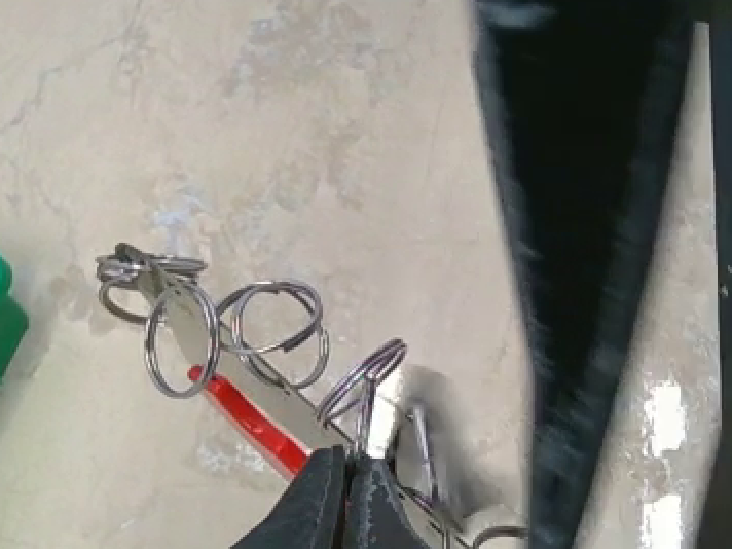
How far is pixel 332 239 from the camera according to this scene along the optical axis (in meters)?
0.515

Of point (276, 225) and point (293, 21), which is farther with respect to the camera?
point (293, 21)

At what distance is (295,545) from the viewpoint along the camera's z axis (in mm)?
96

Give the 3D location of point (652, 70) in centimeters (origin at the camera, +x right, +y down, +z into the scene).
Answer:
(2.3, -1.7, 6.6)

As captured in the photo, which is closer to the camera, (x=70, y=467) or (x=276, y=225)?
(x=70, y=467)

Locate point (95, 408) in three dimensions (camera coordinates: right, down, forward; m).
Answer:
(-0.161, 0.080, 0.479)

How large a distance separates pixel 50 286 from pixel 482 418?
0.288m

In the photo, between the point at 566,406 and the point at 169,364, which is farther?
the point at 169,364

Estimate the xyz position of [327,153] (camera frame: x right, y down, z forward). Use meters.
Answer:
(-0.025, -0.080, 0.547)

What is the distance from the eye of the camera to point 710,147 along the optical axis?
520mm

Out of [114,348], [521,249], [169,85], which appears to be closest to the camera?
[521,249]

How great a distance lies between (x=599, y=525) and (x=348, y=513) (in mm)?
345

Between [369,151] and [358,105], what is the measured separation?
39 mm

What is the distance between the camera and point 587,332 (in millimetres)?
75

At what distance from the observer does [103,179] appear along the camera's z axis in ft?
1.828

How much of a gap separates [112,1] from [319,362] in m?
0.349

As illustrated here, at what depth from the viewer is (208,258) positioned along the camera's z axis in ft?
1.701

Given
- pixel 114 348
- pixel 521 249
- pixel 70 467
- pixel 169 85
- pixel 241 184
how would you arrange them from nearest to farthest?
pixel 521 249, pixel 70 467, pixel 114 348, pixel 241 184, pixel 169 85

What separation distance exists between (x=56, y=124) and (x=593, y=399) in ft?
1.882

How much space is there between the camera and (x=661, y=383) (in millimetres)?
449

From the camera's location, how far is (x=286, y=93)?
575 mm

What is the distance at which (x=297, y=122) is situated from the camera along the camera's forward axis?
0.562 m

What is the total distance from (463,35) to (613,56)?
0.541 m
